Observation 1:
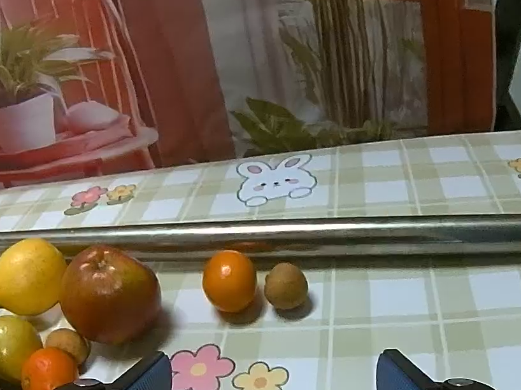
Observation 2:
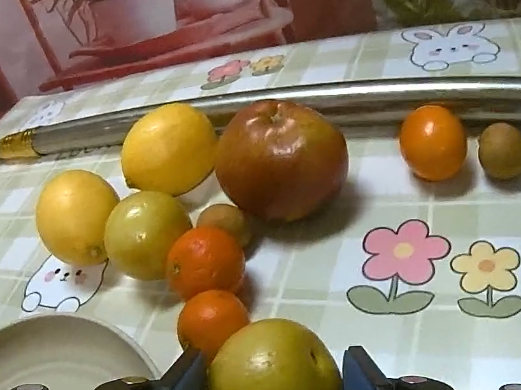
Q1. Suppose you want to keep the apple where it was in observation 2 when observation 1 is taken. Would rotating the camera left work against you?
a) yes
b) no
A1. b

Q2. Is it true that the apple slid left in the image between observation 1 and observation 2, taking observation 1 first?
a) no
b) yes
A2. a

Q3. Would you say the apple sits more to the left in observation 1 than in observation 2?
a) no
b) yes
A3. b

